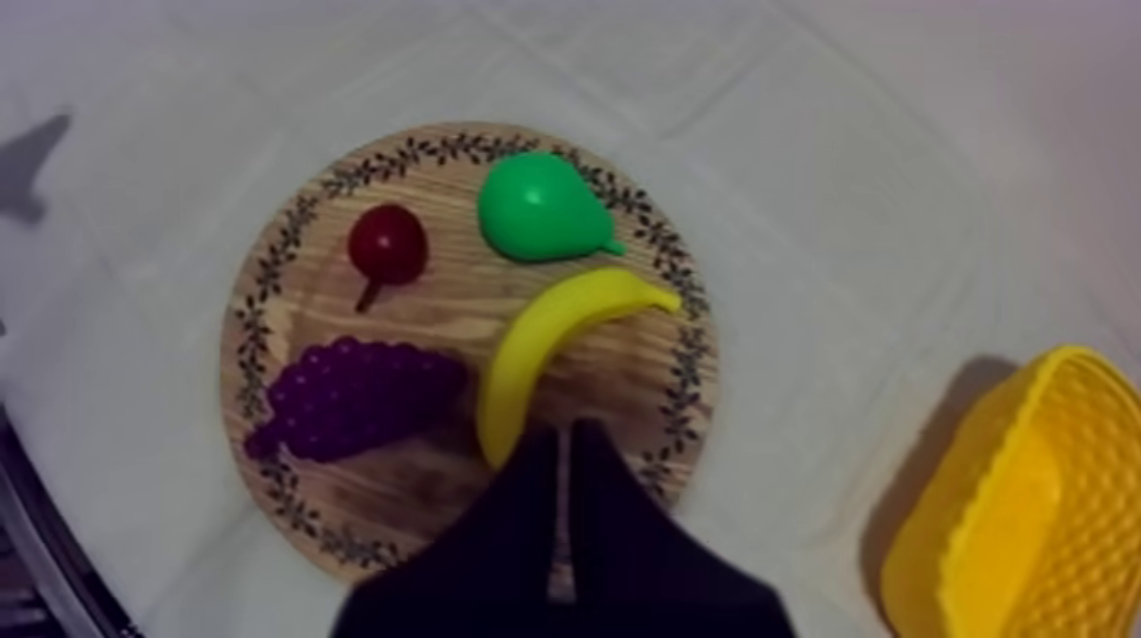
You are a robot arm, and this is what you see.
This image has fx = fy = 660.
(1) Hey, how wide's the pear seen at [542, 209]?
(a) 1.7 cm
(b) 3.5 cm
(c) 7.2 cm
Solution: (c) 7.2 cm
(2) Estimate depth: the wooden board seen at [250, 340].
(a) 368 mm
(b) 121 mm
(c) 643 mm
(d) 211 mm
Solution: (a) 368 mm
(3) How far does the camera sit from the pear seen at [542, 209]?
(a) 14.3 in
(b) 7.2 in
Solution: (a) 14.3 in
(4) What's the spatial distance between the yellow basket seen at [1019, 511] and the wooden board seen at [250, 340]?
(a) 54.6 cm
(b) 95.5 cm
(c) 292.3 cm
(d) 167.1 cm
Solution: (a) 54.6 cm
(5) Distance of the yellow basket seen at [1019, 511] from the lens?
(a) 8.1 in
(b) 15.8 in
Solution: (b) 15.8 in
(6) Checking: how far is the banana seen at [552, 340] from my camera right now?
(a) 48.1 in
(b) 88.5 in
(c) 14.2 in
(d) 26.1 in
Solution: (c) 14.2 in
